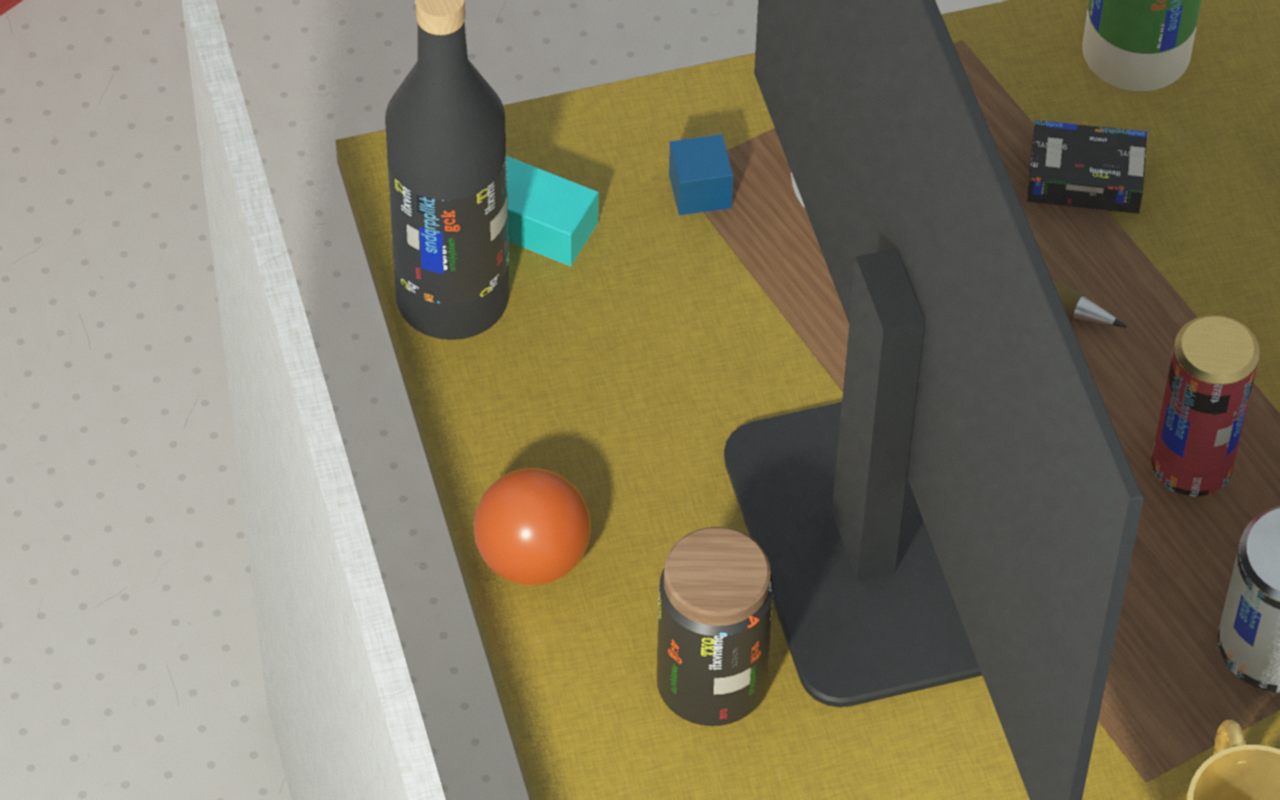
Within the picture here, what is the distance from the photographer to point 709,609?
2.421 m

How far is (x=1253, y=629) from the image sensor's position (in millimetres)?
2497

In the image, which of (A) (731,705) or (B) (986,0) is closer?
(A) (731,705)

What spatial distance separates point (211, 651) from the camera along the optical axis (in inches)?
134.27

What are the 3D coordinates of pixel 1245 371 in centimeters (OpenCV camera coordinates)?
(37.6, -1.8, 252.5)

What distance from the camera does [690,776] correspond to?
250.6 cm

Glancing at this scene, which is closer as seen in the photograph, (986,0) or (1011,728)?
(1011,728)

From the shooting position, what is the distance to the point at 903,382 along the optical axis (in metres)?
2.407

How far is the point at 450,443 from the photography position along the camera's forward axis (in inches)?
104.25

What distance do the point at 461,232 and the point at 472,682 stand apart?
2.837 ft

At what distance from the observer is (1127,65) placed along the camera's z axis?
9.210 ft

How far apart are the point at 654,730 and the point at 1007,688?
0.264 m

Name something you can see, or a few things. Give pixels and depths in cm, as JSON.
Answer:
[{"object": "can", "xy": [1204, 405], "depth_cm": 254.3}, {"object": "ball", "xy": [532, 526], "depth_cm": 253.0}]

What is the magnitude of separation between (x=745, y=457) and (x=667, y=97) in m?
0.314

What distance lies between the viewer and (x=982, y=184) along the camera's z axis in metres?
2.175

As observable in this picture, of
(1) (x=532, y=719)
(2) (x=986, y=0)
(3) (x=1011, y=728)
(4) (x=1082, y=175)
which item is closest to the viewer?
(3) (x=1011, y=728)

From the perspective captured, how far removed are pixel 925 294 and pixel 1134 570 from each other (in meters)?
0.334

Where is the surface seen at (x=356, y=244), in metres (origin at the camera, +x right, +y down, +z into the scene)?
(-0.255, -0.140, 3.660)
